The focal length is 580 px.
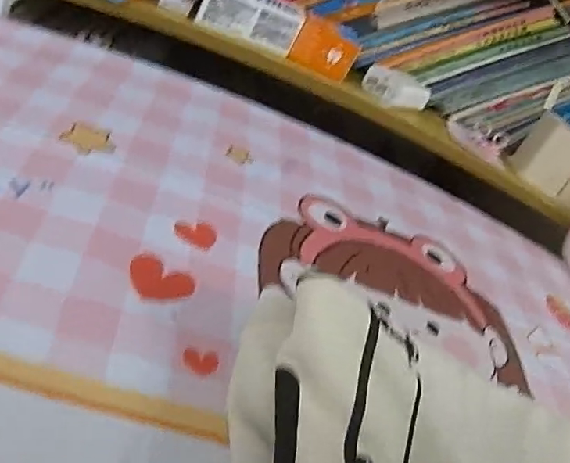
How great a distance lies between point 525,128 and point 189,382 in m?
0.492

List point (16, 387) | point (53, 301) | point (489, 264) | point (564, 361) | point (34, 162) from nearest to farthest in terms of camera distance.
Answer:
point (16, 387) → point (53, 301) → point (34, 162) → point (564, 361) → point (489, 264)

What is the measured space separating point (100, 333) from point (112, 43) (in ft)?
1.253

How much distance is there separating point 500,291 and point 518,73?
256mm

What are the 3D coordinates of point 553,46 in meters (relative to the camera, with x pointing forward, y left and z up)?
(0.540, -0.275, 0.203)

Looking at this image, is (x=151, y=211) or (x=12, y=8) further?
(x=12, y=8)

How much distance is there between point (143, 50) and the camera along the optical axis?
53.0cm

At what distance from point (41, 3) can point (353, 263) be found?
1.326 feet

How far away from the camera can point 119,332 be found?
23.9 cm

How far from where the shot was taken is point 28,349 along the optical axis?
21.1cm

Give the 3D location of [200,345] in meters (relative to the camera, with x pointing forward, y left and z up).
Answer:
(0.253, 0.037, -0.050)

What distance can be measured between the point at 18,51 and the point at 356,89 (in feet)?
0.963

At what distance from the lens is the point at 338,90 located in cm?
51.0

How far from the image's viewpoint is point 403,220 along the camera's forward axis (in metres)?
0.446

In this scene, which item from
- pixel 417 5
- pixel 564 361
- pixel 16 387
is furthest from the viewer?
pixel 417 5

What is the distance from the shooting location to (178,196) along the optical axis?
1.105 ft

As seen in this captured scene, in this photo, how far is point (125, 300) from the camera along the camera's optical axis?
255 millimetres

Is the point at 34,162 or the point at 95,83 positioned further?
the point at 95,83

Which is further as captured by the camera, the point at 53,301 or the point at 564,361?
the point at 564,361

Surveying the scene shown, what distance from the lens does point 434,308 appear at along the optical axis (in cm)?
36.7

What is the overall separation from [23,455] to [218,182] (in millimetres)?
225

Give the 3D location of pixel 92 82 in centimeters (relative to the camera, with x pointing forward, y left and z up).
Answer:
(41.0, 14.0, 11.6)

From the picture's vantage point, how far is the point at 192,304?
10.72 inches
